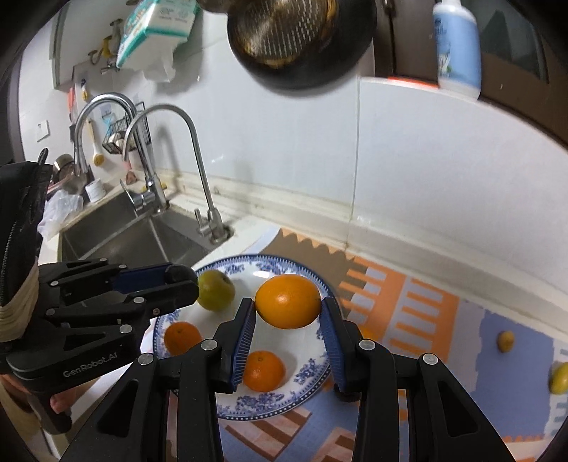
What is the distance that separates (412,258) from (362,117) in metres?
0.203

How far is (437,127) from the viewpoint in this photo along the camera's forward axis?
7.02 inches

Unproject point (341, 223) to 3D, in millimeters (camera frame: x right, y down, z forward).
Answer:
(82, -32, 323)

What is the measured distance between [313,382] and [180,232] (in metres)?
0.401

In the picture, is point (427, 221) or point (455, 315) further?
point (427, 221)

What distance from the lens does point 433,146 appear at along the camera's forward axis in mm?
195

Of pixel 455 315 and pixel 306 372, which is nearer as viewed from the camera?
pixel 306 372

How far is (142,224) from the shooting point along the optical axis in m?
0.491

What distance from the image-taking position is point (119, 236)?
0.457 m

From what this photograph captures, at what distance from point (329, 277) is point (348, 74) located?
26.6cm

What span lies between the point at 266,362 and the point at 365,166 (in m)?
0.257

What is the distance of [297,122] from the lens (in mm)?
283

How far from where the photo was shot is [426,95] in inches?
6.44

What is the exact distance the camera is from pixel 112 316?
3.38 inches

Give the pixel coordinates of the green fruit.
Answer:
(216, 290)

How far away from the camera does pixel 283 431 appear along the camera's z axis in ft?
0.462

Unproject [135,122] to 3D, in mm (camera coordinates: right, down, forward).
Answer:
(-190, -153, 192)

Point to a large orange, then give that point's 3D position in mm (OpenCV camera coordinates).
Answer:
[288, 300], at (0, 29, 111)

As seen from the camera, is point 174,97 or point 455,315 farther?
point 174,97
